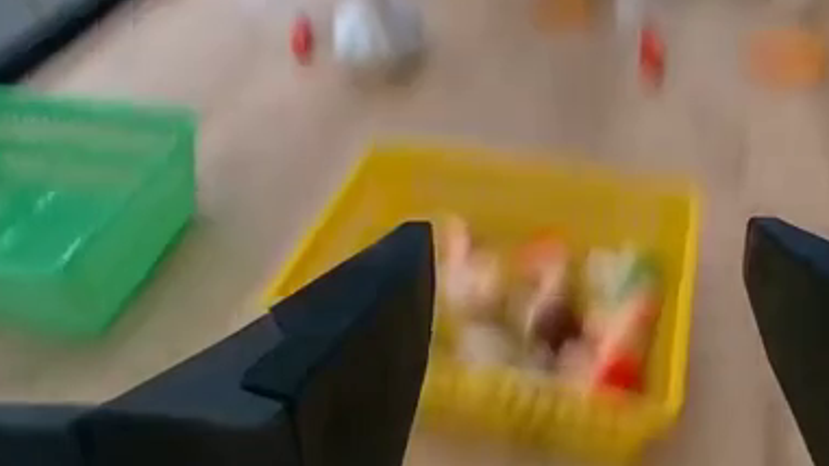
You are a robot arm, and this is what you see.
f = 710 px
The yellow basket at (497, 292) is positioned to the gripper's left.
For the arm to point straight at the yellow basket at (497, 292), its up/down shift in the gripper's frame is 10.8 centimeters down.
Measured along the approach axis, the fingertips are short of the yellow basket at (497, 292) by 16.2 centimeters.
